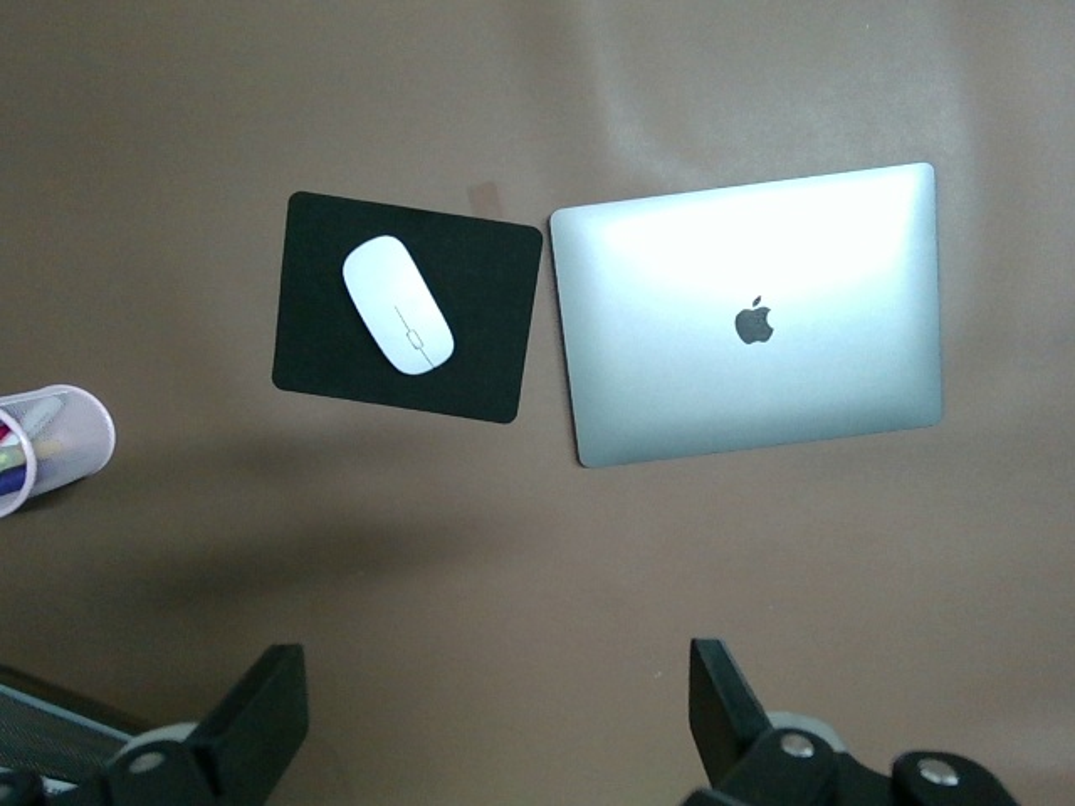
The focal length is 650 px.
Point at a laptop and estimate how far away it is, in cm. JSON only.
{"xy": [744, 318], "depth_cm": 52.3}
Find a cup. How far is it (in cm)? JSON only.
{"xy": [57, 429], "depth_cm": 50.0}
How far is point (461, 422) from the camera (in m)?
0.55
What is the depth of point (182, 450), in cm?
55.3
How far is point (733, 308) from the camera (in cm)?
52.2
